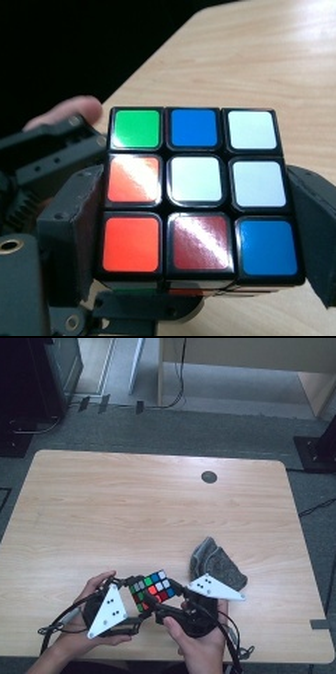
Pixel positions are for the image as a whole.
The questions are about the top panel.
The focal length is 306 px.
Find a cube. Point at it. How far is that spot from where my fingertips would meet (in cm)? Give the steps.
Where the fingertips would meet: at (191, 185), depth: about 11.2 cm
Cube: at (196, 189), depth: about 9.0 cm
Ahead = object depth - fingertip depth = 9.0 - 11.2 = -2.2 cm
Right of the fingertips: about 0.0 cm
Down from the fingertips: about 0.0 cm
Straight-line distance = sqrt(ahead^2 + right^2 + down^2) = sqrt((-2.2)^2 + 0.0^2 + 0.0^2) = 2.2 cm
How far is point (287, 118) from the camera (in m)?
0.302
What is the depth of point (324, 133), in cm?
26.9
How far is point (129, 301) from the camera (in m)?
0.125
